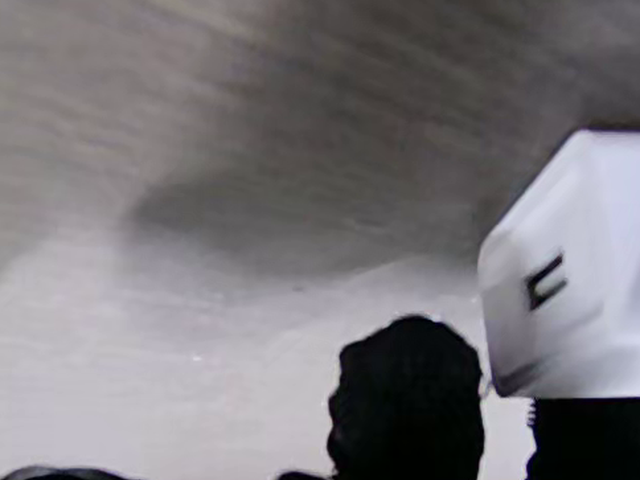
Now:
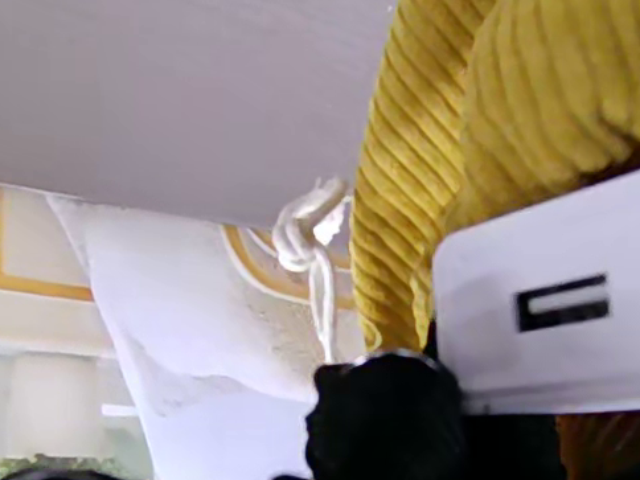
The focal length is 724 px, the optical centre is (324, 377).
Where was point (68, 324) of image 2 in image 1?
out of view
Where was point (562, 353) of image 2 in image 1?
moved
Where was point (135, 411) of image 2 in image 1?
out of view
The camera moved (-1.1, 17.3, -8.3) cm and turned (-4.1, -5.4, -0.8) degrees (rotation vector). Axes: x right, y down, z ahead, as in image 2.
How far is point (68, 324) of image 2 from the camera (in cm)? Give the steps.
In image 1: out of view, so can't triangulate
Estimated depth: about 50.4 cm
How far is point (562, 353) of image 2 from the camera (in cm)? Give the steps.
In image 1: it moved, so can't triangulate
Estimated depth: about 8.6 cm
